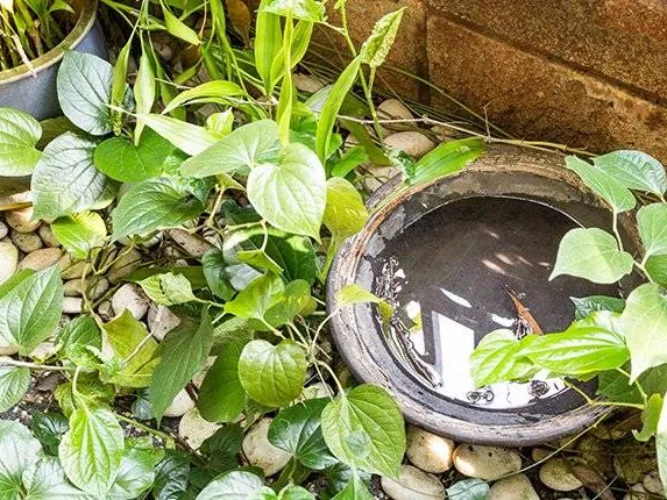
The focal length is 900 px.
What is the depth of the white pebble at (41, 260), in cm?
151.6
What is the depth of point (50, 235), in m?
1.543
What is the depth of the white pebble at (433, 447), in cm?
130.8
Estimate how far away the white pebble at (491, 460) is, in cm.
128.8
